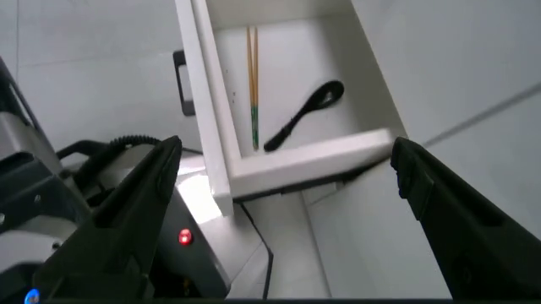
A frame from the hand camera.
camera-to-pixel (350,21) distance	519mm
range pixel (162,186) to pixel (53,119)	941mm
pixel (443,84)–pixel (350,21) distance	360mm
